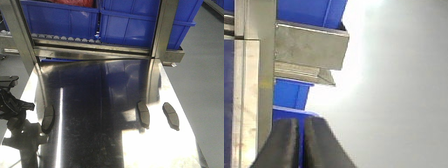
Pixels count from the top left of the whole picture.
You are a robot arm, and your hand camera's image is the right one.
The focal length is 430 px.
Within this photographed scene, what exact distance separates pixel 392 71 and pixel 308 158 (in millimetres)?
2478

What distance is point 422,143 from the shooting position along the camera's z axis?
192.4 cm

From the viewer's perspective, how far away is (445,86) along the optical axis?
2447 millimetres

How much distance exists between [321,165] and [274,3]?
0.565 metres

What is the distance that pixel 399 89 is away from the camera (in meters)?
2.353

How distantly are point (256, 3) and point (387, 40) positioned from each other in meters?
2.408

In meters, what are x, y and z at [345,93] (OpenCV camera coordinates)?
(0.048, 0.049, 2.254)

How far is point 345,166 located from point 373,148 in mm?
1791

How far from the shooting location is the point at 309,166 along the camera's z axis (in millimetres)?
98

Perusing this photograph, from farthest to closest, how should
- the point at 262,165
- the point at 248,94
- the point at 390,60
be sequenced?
the point at 390,60 → the point at 248,94 → the point at 262,165

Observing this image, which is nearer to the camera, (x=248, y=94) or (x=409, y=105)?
(x=248, y=94)

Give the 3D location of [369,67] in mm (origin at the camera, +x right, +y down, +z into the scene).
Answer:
(200, -99, 2574)

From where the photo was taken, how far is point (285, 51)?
73.0 centimetres

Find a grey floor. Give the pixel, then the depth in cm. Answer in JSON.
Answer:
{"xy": [440, 110], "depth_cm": 220.7}

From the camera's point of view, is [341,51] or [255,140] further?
[341,51]

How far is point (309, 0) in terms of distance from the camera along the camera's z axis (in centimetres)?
74.1

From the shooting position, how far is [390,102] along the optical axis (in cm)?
222.9

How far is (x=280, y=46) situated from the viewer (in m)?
0.724
